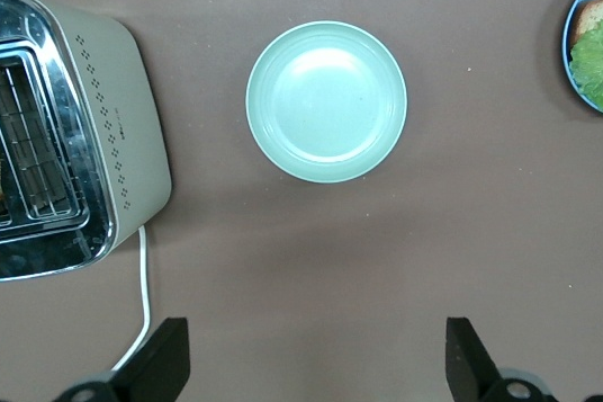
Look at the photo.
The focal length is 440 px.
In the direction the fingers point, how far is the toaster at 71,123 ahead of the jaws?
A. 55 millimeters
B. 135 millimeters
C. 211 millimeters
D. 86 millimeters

C.

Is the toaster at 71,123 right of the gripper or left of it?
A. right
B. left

B.

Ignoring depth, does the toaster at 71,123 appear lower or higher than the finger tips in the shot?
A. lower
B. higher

B.

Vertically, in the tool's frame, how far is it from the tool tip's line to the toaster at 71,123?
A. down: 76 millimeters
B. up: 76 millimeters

B.

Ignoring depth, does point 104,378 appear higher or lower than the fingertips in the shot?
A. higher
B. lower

B.

